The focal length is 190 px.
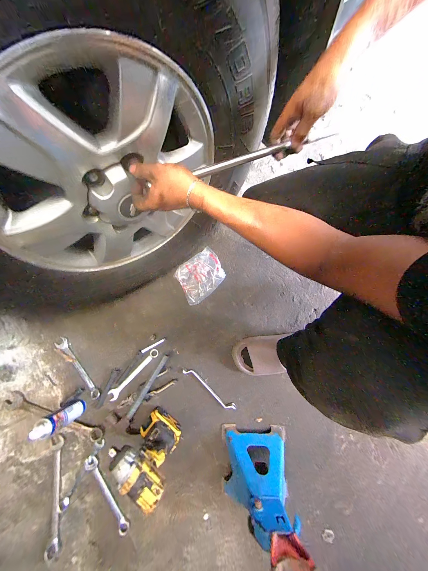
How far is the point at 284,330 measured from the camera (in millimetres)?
652

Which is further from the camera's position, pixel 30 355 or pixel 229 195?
pixel 30 355

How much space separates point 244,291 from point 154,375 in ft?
1.378

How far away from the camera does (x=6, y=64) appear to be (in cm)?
17.6

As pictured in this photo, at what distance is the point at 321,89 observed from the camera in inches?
11.00

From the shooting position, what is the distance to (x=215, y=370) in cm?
63.9

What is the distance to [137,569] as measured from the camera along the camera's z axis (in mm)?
535

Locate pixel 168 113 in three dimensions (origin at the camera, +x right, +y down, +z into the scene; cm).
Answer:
(-7.6, -28.6, 31.1)

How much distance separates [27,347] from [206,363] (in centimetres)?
65.1

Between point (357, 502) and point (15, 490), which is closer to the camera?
point (357, 502)

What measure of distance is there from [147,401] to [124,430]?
0.346 ft

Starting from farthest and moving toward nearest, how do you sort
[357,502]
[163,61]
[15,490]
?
[15,490] > [357,502] > [163,61]

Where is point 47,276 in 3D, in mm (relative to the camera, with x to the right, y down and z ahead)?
(-359, -20, 403)

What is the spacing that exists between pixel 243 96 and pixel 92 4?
9.07 inches

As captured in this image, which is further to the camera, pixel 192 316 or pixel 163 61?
pixel 192 316

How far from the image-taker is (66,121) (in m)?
0.242

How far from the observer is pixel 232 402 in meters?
0.611

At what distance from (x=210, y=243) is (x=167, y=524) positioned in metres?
0.960

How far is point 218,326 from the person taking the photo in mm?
668

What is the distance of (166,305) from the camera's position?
0.687 m

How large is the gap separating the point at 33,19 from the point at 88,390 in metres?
0.803

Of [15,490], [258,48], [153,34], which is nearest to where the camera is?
[153,34]

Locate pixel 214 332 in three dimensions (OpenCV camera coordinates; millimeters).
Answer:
(2, 167, 661)
